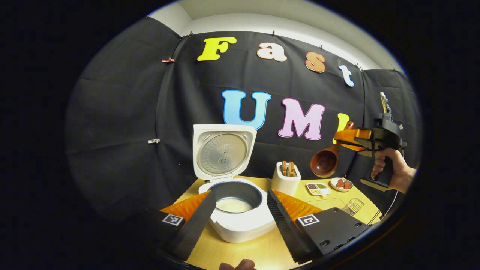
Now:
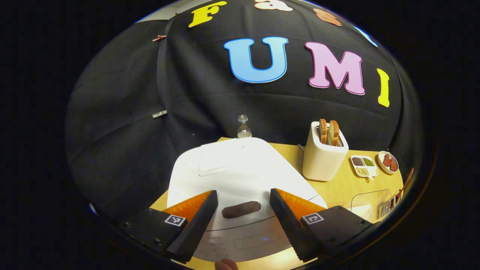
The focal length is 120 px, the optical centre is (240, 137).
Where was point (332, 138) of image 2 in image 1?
[290, 172]
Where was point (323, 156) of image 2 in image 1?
[283, 184]
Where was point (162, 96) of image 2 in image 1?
[158, 125]
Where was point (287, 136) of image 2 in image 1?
[257, 172]
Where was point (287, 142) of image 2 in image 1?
[257, 176]
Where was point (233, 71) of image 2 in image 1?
[224, 119]
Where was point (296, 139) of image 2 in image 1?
[264, 174]
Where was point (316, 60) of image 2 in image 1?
[287, 115]
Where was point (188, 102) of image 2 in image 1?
[181, 136]
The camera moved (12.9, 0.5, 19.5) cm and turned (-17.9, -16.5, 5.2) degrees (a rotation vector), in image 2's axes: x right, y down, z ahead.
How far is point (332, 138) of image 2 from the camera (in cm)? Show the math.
Same point in image 1: (290, 172)
Lens distortion: too large to triangulate
Depth: about 30.0 cm
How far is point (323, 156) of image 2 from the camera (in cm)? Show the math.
Same point in image 1: (283, 184)
Lens distortion: too large to triangulate
Depth: about 30.0 cm
